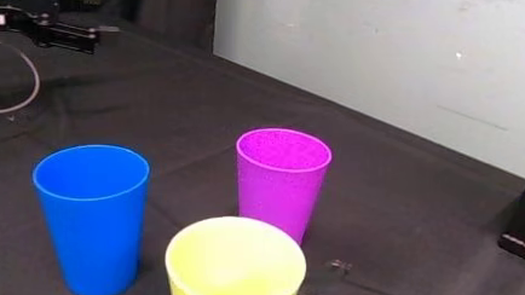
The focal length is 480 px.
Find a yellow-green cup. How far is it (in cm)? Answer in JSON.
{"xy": [235, 267], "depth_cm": 25.0}
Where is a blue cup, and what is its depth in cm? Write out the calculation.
Position in the image: (92, 188)
Endpoints: (82, 146), (127, 287)
Span in the image = √((127 − 82)² + (287 − 146)²) = 148 px
Physical span ≈ 9.2 cm
Distance from the camera = focal length × physical span / span in the image = 480 × 9.2 / 148 = 29.8 cm
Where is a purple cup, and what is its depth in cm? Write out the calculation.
Position in the image: (264, 169)
Endpoints: (237, 164), (318, 194)
Span in the image = √((318 − 237)² + (194 − 164)²) = 86 px
Physical span ≈ 5.6 cm
Distance from the camera = focal length × physical span / span in the image = 480 × 5.6 / 86 = 31.3 cm
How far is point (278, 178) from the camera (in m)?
0.29
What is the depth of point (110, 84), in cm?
61.5
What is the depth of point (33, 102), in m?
0.54
